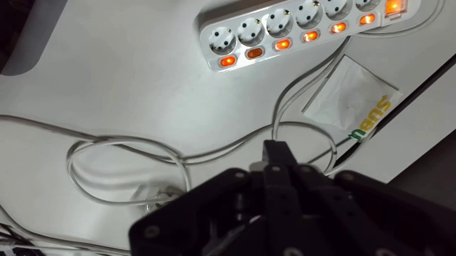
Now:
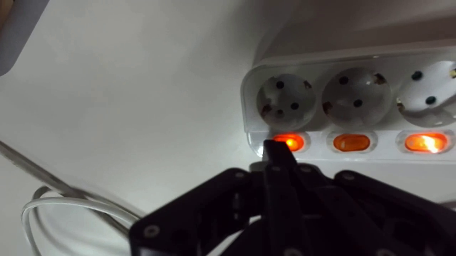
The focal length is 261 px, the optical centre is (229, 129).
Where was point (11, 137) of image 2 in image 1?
[42, 114]
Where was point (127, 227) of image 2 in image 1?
[143, 151]
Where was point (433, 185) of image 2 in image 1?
[296, 67]
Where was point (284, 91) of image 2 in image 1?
[219, 36]
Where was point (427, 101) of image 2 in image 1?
[280, 27]
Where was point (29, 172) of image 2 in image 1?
[64, 134]
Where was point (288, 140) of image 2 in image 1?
[228, 59]
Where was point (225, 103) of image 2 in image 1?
[188, 52]
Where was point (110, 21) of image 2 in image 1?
[108, 17]
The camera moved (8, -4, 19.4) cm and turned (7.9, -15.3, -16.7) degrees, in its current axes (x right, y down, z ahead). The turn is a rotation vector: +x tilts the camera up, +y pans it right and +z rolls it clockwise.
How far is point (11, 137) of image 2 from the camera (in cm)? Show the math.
In image 1: (42, 114)
Lens distortion: small
Without the rotation = (42, 114) rotated by (-7.9, 15.3, 16.7) degrees = (138, 113)
Shift in x = 138 - 11 = 127 px
Pixels from centre = 138 - 229 = -91 px
Depth = (focal length * move right - pixels from centre * move ahead) / shift = (261 * 8 - (-91) * 19.4) / 127 = (2088 - (-1765.4)) / 127 = 3853.4 / 127 = 30.3 cm
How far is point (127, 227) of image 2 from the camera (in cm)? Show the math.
In image 1: (143, 151)
Lens distortion: small
Without the rotation = (143, 151) rotated by (-7.9, 15.3, 16.7) degrees = (206, 170)
Shift in x = 206 - 127 = 79 px
Pixels from centre = 206 - 229 = -23 px
Depth = (focal length * move right - pixels from centre * move ahead) / shift = (261 * 8 - (-23) * 19.4) / 79 = (2088 - (-446.2)) / 79 = 2534.2 / 79 = 32.1 cm
